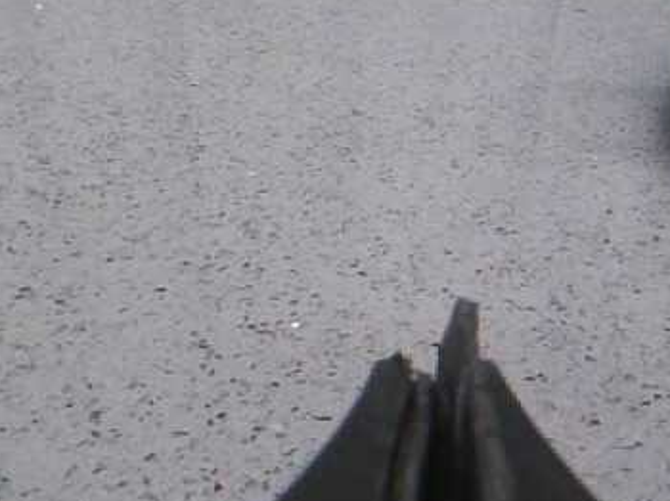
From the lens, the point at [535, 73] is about 41.1 cm away.
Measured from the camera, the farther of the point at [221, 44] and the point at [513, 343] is the point at [221, 44].
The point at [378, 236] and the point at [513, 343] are 6.3 cm apart.
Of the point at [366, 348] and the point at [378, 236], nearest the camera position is the point at [366, 348].
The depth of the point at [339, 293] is 25.9 cm.
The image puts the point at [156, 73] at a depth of 39.4 cm.
